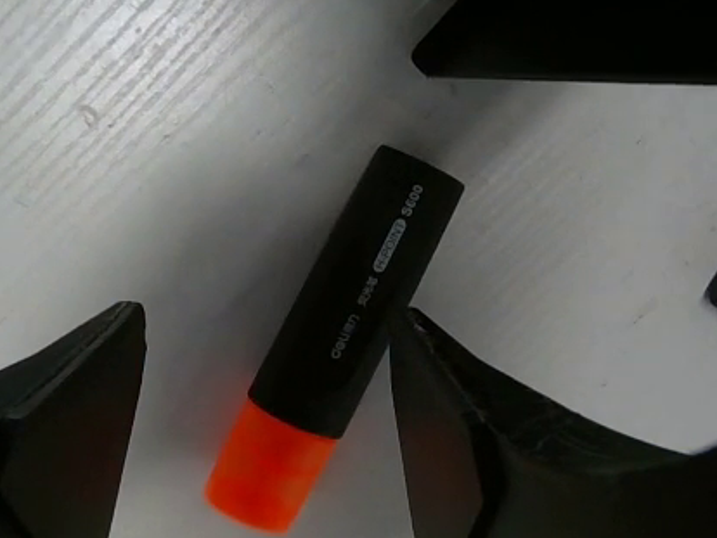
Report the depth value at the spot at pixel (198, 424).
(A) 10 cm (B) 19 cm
B
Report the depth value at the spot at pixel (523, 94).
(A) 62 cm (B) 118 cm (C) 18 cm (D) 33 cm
C
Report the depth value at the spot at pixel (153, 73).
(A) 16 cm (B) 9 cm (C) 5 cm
A
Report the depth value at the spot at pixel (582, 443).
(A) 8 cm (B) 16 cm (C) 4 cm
A
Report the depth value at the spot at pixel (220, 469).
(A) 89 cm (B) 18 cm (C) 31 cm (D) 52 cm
B
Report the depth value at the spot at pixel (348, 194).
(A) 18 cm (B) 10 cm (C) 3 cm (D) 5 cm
A
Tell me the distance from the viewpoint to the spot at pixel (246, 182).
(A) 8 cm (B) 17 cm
B
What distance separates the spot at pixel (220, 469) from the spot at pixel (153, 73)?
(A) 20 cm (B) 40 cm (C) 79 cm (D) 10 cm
D
